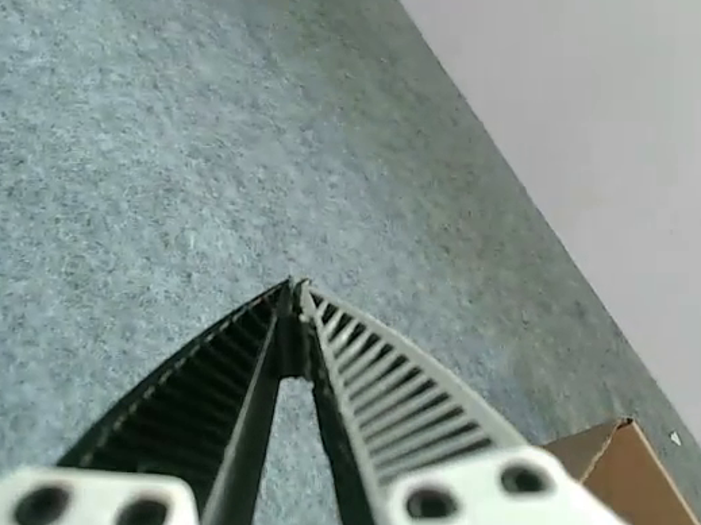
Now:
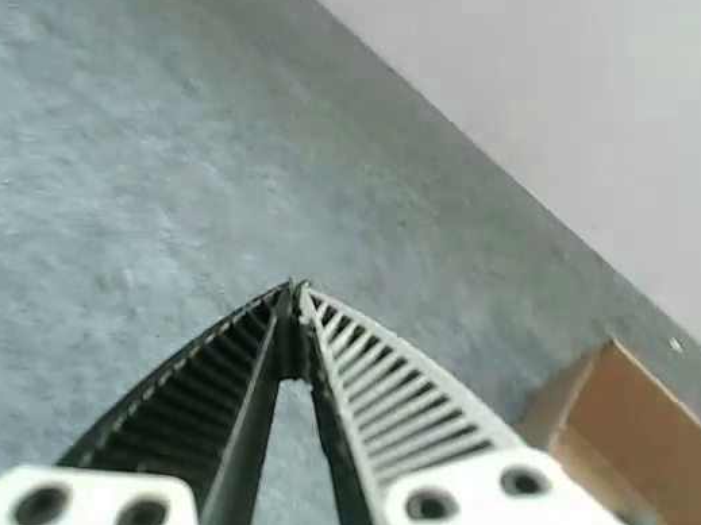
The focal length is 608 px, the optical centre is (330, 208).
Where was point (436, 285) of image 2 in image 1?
[468, 318]
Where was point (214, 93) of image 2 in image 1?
[294, 75]
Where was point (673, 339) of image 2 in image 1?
[673, 430]
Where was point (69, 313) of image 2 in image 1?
[132, 262]
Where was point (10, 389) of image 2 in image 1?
[66, 325]
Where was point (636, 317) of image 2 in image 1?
[642, 394]
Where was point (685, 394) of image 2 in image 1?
[674, 481]
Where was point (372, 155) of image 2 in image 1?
[428, 174]
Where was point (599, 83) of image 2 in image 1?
[662, 157]
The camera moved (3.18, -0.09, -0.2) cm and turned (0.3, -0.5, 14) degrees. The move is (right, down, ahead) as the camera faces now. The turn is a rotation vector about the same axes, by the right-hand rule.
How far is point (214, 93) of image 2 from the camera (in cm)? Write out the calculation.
In image 1: (294, 75)
Lens distortion: small
Corrected for the turn = (294, 75) rotated by (-0.3, 0.5, -14) degrees = (269, 90)
Disparity in x = 269 - 214 = 55 px
Pixels from centre = 269 - 330 = -61 px
Depth = (focal length * move right - pixels from centre * move ahead) / disparity = (608 * 3.18 - (-61) * (-0.2)) / 55 = (1933.44 - 12.2) / 55 = 1921.24 / 55 = 34.9 cm
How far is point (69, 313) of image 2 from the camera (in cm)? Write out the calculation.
In image 1: (132, 262)
Lens distortion: small
Corrected for the turn = (132, 262) rotated by (-0.3, 0.5, -14) degrees = (157, 311)
Disparity in x = 157 - 69 = 88 px
Pixels from centre = 157 - 330 = -173 px
Depth = (focal length * move right - pixels from centre * move ahead) / disparity = (608 * 3.18 - (-173) * (-0.2)) / 88 = (1933.44 - 34.6) / 88 = 1898.84 / 88 = 21.6 cm
